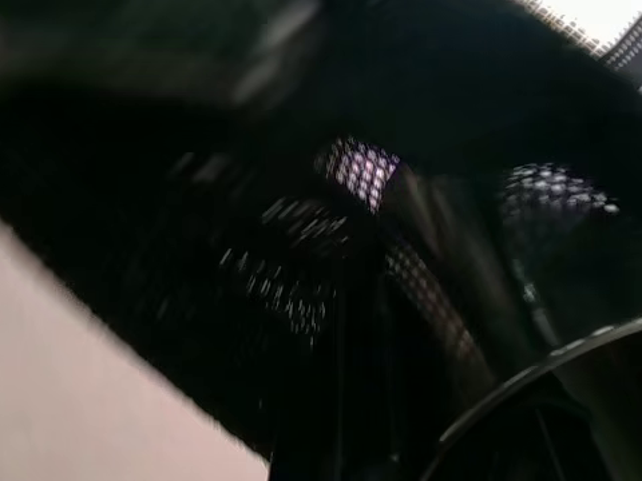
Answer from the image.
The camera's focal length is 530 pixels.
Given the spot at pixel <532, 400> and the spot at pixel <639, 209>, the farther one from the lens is the spot at pixel <639, 209>.
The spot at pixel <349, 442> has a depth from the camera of 6 cm.
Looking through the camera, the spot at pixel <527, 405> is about 6 cm away.
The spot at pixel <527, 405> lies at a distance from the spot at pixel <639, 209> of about 4 cm.
